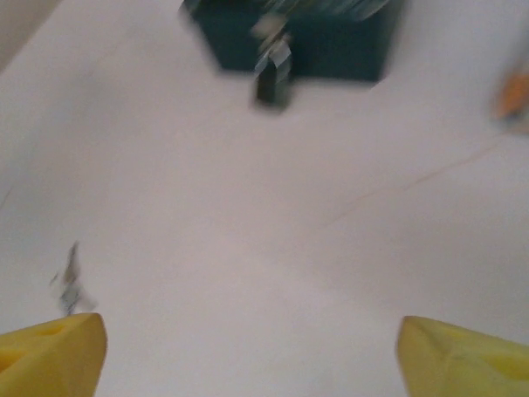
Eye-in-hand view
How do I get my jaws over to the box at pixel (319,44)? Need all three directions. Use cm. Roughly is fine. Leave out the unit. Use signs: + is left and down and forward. -5, -7, +23
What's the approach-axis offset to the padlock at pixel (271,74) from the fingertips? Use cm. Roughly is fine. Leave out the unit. 24
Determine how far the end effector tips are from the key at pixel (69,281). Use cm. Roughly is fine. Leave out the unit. 28
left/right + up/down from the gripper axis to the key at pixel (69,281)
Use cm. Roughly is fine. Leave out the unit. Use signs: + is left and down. +17, +13
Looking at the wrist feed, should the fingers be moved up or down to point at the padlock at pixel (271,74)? up
